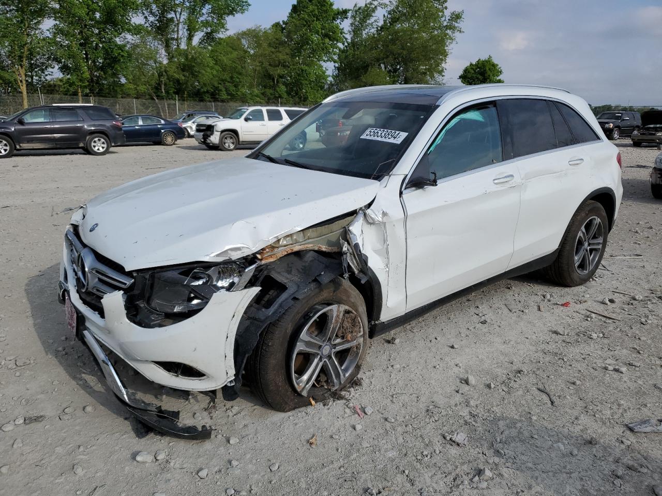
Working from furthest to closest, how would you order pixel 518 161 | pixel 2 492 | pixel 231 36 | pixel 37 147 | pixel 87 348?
pixel 231 36 → pixel 37 147 → pixel 518 161 → pixel 87 348 → pixel 2 492

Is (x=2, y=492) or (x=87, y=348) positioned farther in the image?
(x=87, y=348)

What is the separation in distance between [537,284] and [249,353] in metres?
3.50

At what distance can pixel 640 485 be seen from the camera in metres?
2.58

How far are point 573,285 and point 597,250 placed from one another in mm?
424

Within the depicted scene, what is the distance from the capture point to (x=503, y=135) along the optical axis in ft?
13.3

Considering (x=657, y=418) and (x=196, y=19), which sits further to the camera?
(x=196, y=19)

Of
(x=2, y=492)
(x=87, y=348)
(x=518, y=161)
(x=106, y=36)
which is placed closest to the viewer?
(x=2, y=492)

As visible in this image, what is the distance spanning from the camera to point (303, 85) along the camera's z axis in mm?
51000

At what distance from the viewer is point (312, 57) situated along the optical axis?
5206cm

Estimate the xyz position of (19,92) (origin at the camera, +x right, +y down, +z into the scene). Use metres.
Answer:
(-21.20, -10.61, 36.19)

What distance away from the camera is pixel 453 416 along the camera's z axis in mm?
3125

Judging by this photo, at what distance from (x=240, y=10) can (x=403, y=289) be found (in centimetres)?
4942

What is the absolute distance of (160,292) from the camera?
2.66 m

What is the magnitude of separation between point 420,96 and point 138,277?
2414 millimetres

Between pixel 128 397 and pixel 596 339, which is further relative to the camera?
pixel 596 339

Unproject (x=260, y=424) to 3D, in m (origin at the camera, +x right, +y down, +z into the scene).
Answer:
(-0.40, 1.01, 3.03)

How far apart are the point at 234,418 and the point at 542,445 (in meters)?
1.72

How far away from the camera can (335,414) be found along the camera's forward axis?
3137 millimetres

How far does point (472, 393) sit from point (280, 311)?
142 centimetres

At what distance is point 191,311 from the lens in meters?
2.65

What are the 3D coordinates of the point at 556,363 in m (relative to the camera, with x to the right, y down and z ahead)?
(1.59, 0.82, 3.74)

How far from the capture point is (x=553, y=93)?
4715 millimetres
